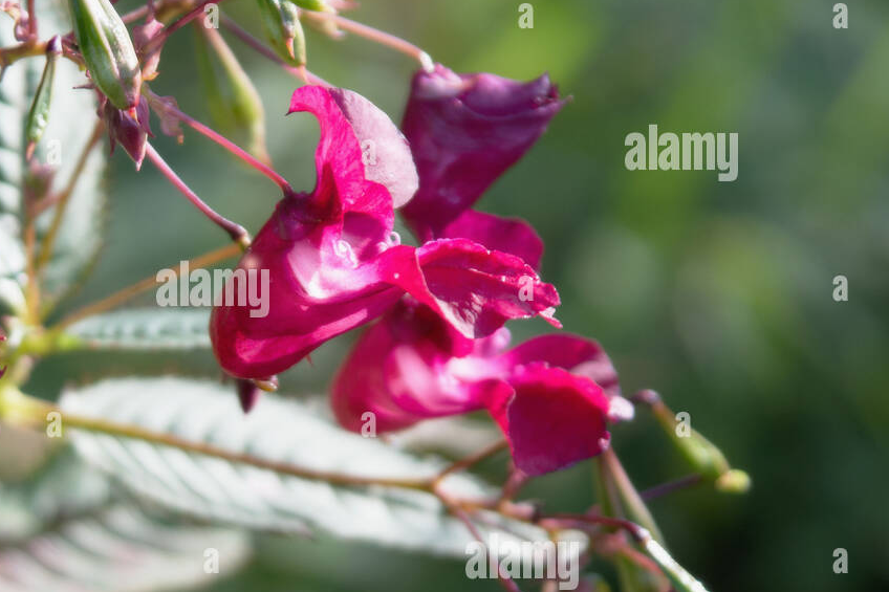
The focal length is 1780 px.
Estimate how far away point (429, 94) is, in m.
0.19
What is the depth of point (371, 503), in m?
0.21
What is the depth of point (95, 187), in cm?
21.9
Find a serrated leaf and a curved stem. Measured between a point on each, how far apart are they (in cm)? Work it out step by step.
Serrated leaf: at (266, 484), depth ≈ 21.2 cm
Curved stem: at (145, 285), depth ≈ 19.4 cm
Offset in the image plane ≈ 2.7 cm
Depth offset = 21.2 - 19.4 = 1.8 cm
Straight-line distance = √(offset in the image plane² + depth offset²) = √(2.7² + 1.8²) = 3.2 cm
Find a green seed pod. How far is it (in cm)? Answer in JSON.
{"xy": [98, 25], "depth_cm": 16.4}
